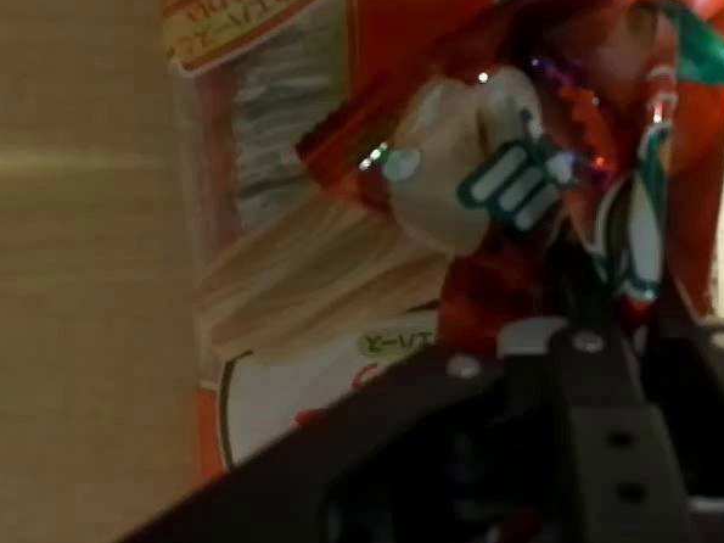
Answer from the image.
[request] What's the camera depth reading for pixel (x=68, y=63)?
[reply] In this image, the depth of pixel (x=68, y=63) is roughly 237 mm.
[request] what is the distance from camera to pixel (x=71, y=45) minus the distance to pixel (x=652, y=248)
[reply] The front-to-back separation from pixel (x=652, y=248) back to pixel (x=71, y=45) is 97 mm.
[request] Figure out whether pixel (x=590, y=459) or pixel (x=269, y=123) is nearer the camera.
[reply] Comparing pixel (x=269, y=123) with pixel (x=590, y=459), the nearer to the camera is pixel (x=590, y=459).
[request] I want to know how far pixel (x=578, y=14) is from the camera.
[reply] The depth at pixel (x=578, y=14) is 149 mm.
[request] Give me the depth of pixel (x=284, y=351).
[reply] From the viewpoint of this photo, pixel (x=284, y=351) is 225 mm away.
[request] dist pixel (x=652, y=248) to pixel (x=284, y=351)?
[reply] The estimated distance from pixel (x=284, y=351) to pixel (x=652, y=248) is 111 mm.
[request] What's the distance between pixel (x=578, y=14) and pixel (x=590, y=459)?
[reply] The direct distance between pixel (x=578, y=14) and pixel (x=590, y=459) works out to 85 mm.
